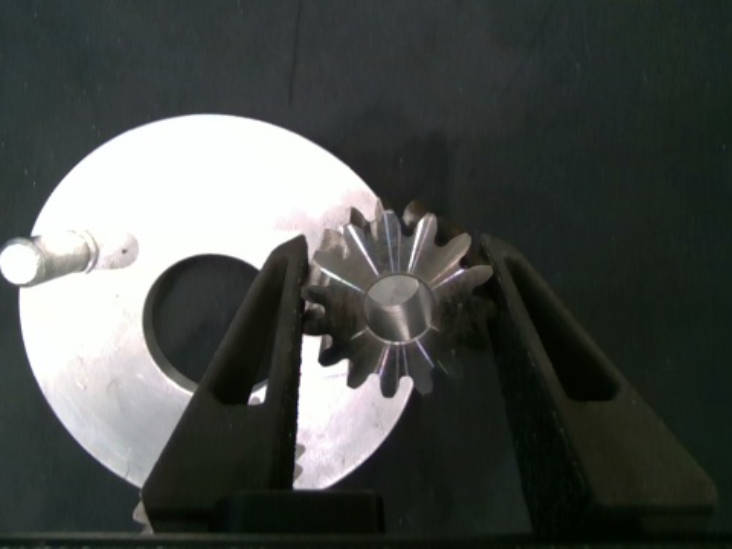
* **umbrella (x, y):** Can't see any umbrella
* **the disc at 95,366 distance to camera:** 0.16 meters
